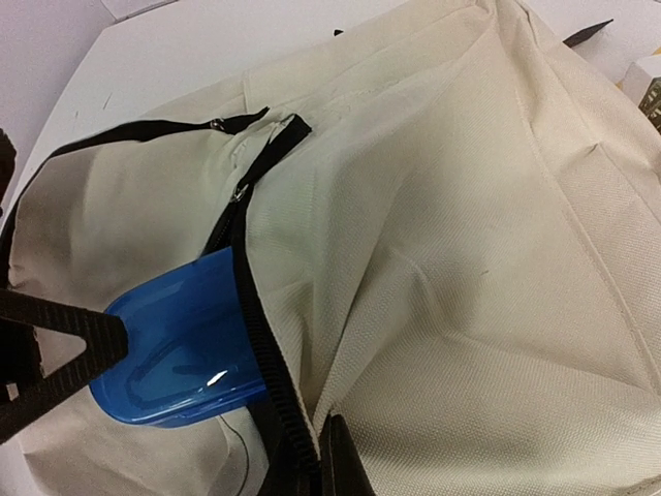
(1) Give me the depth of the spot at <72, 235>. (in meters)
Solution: Looks like 0.211 meters.
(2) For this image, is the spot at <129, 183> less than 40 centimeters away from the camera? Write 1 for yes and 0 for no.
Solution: 1
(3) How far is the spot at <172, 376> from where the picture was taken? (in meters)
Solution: It's roughly 0.120 meters from the lens.
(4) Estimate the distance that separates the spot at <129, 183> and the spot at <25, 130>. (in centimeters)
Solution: They're about 36.1 centimeters apart.
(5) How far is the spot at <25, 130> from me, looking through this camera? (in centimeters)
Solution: About 37.3 centimeters from the camera.
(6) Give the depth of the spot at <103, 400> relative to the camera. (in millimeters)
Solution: Around 115 millimeters.
